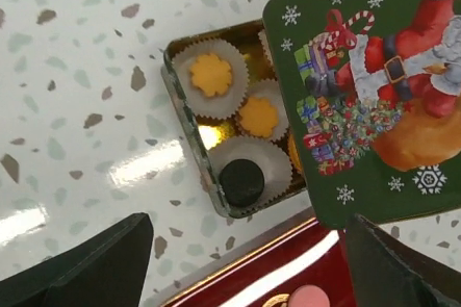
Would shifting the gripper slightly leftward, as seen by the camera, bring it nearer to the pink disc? no
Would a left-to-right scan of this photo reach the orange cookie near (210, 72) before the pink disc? yes
